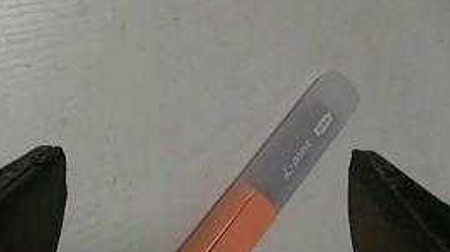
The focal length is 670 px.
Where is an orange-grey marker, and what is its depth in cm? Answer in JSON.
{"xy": [215, 251], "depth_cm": 26.6}
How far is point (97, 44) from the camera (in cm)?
26.2
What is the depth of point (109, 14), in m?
0.265
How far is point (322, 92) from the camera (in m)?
0.310
